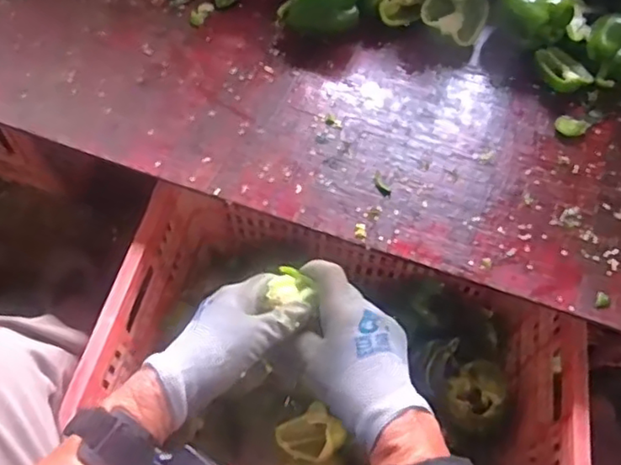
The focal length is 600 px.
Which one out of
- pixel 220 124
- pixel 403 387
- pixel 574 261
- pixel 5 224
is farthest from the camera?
pixel 5 224

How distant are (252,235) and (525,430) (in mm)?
439

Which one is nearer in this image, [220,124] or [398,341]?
[398,341]

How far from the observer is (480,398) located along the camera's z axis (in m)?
0.77

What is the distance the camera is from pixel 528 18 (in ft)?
2.39

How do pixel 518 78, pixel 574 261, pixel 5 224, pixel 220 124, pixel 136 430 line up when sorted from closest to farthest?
1. pixel 136 430
2. pixel 574 261
3. pixel 220 124
4. pixel 518 78
5. pixel 5 224

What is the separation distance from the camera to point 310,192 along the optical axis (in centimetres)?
64.7

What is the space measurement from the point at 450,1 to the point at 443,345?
1.512 ft

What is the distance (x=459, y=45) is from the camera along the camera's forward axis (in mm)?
739

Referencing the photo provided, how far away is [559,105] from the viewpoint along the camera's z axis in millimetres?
732

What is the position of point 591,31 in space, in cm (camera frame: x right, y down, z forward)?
(36.9, -26.4, 75.1)

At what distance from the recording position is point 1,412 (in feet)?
1.48

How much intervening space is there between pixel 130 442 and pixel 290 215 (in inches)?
11.64

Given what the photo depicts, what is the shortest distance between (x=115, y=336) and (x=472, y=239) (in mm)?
385

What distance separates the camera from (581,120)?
0.71 meters

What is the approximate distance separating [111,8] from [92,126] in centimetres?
19.8

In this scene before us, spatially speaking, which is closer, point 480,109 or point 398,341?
point 398,341

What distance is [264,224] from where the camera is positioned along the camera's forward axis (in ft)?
2.77

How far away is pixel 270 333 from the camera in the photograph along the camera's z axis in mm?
449

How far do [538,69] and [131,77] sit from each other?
1.667ft

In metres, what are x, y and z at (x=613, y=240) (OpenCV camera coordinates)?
(0.328, 0.009, 0.633)

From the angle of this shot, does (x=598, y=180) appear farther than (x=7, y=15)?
No

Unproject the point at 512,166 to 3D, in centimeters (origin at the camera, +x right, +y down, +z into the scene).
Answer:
(23.3, -7.7, 67.6)
